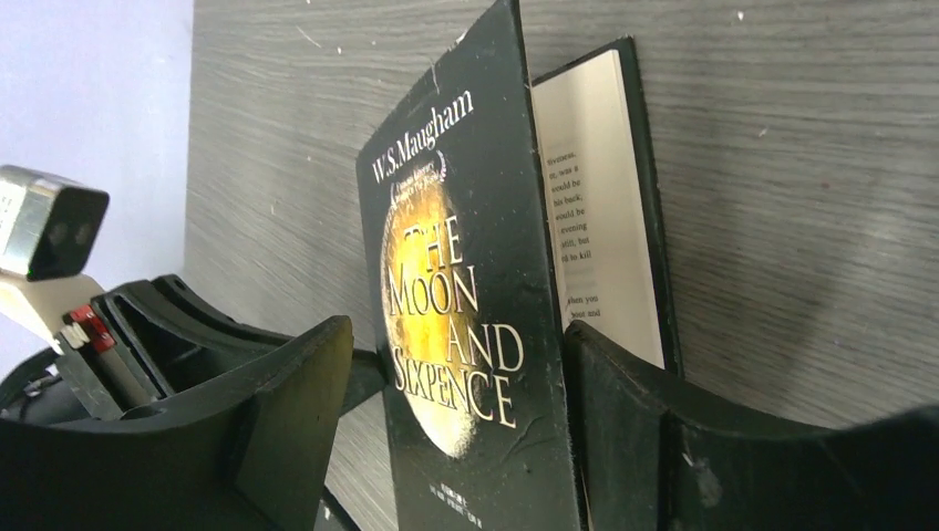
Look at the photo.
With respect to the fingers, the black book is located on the right.
